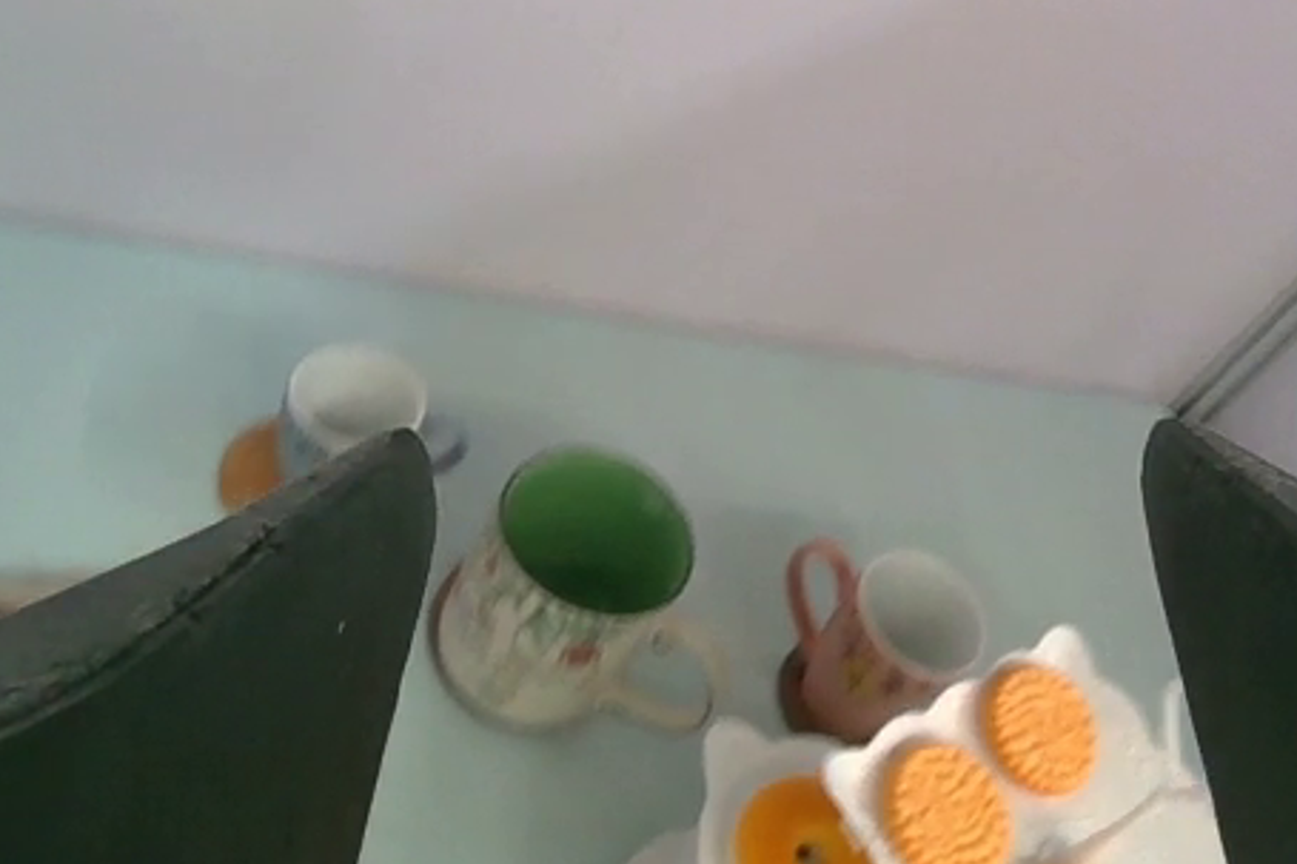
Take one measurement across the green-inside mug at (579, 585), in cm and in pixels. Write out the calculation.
Real span ≈ 13.9 cm
Opposite edges: (577, 718), (582, 450)
Span in the image = √((582 − 577)² + (718 − 450)²) = 268 px
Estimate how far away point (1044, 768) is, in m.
0.444
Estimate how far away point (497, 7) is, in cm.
70.0
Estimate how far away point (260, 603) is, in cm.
10.2
